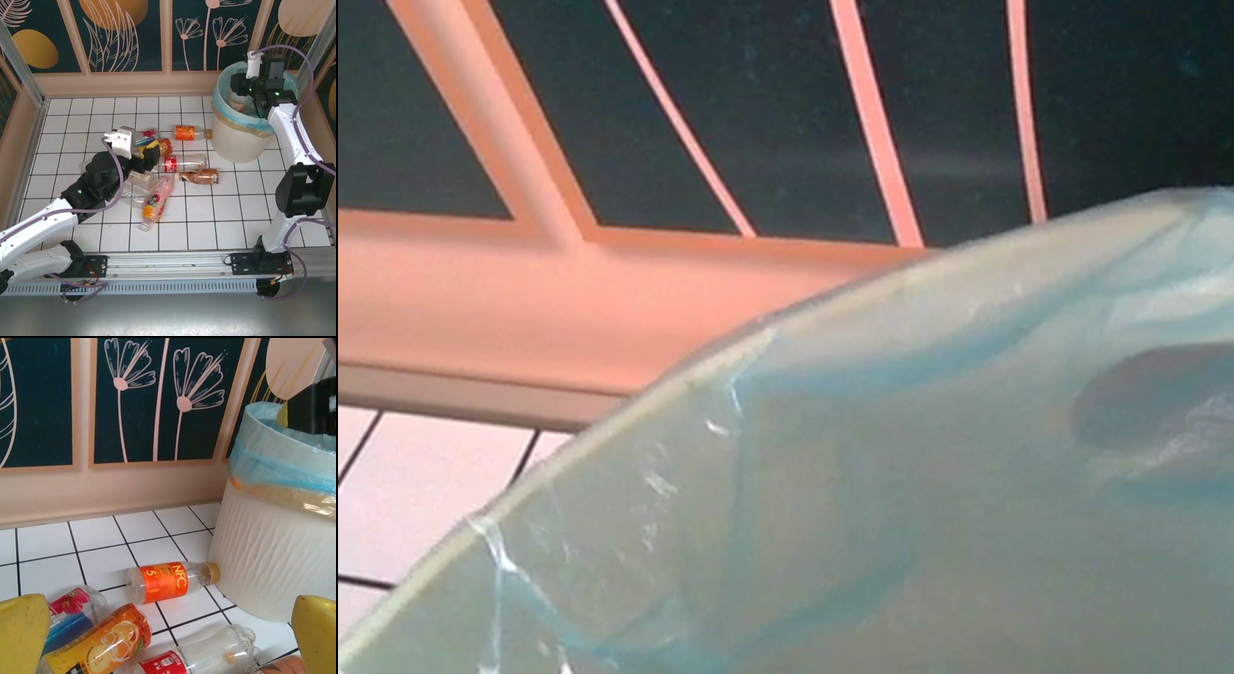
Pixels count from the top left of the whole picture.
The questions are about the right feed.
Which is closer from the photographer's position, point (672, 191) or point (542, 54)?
point (542, 54)

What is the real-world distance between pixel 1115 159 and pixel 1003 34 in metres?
0.06

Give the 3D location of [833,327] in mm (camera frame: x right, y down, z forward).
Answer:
(6, -1, 125)

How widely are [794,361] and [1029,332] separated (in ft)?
0.11

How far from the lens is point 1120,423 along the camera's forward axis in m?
0.15

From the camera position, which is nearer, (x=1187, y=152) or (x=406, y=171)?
(x=1187, y=152)

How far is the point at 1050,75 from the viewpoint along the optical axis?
313 mm

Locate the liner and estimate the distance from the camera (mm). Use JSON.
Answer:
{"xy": [1081, 524], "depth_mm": 162}

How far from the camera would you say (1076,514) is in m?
0.16

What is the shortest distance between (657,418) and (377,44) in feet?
1.08

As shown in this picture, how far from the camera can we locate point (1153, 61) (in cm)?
29.8

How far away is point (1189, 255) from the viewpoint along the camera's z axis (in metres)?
0.12

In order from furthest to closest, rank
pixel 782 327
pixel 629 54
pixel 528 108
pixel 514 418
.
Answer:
pixel 514 418 → pixel 528 108 → pixel 629 54 → pixel 782 327

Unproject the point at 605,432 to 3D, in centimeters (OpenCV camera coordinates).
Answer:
(-2.2, 1.2, 11.9)

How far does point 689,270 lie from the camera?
44.7 centimetres

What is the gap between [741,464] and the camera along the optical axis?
125 millimetres

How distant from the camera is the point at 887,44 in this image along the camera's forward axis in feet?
1.06

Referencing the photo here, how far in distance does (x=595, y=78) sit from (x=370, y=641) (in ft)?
0.98
